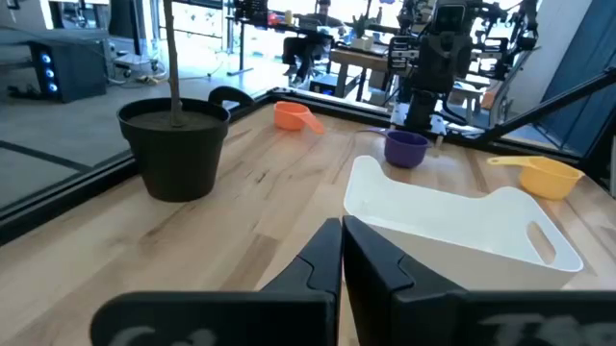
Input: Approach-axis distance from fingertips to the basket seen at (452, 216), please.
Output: About 0.261 m.
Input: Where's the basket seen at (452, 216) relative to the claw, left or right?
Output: Right.
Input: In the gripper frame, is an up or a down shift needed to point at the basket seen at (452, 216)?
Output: Down.
